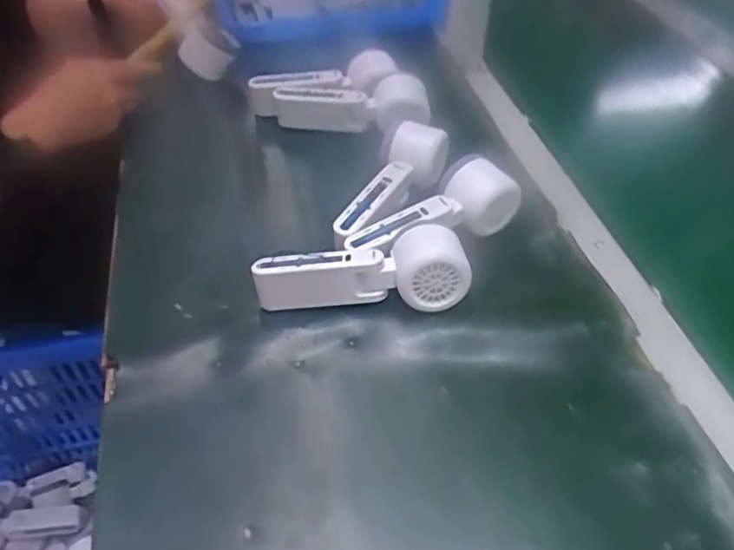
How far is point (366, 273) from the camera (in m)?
0.46
